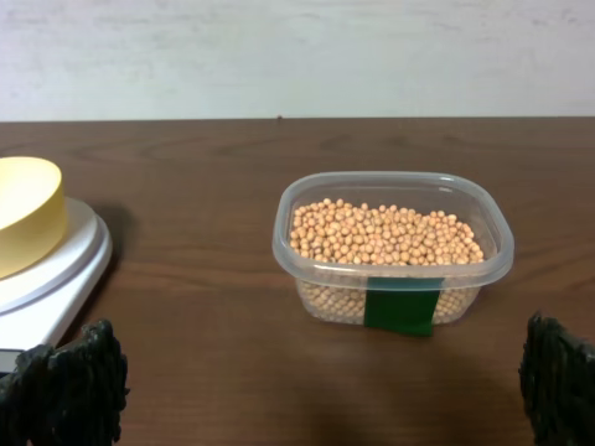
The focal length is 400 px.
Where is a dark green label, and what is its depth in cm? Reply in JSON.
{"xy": [398, 309], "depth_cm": 27.5}
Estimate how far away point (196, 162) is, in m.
0.510
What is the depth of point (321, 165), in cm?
49.3
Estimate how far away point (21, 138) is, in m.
0.590
